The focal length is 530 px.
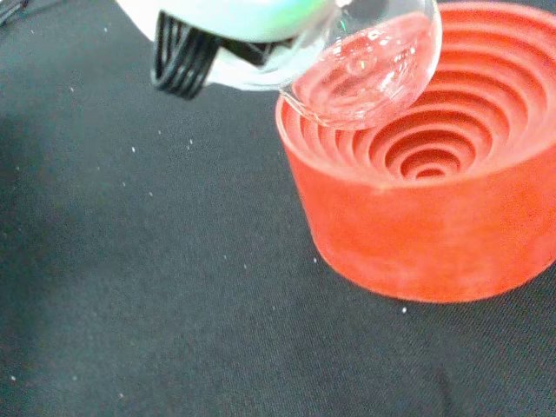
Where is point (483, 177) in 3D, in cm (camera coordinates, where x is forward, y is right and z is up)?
(13.0, 4.9, 0.8)

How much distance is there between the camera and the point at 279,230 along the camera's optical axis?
0.21 metres

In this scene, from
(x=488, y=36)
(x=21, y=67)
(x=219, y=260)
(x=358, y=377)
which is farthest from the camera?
(x=21, y=67)

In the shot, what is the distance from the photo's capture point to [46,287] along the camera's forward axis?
0.22 meters

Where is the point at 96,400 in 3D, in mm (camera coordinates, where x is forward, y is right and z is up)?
(175, -60, -62)

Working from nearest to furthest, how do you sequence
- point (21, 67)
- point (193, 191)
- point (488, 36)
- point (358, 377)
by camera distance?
point (358, 377) → point (488, 36) → point (193, 191) → point (21, 67)

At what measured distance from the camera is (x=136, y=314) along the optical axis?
196 millimetres

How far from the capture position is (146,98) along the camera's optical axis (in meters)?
0.30

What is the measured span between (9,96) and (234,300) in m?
0.24

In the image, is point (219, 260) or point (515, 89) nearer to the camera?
point (515, 89)

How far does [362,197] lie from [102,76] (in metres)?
0.24

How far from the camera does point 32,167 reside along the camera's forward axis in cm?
28.0

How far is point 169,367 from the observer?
17.7 cm

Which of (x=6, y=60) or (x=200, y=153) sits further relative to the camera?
(x=6, y=60)

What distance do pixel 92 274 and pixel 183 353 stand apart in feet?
0.20

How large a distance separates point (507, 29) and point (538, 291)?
8.5 centimetres

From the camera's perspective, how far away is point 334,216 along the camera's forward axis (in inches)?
6.21

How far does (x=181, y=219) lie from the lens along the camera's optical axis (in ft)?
0.74

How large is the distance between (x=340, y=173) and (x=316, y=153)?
2.4 cm

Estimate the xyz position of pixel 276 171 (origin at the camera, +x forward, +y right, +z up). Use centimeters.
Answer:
(23.1, -0.2, 1.6)

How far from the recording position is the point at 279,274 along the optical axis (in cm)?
19.2

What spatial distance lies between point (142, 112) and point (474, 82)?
0.18 metres

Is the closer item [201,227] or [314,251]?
[314,251]
